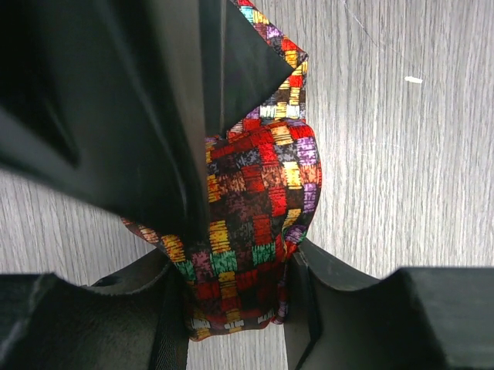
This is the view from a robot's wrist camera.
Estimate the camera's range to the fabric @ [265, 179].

3.6 inches

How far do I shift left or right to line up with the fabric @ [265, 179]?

0.3 inches right

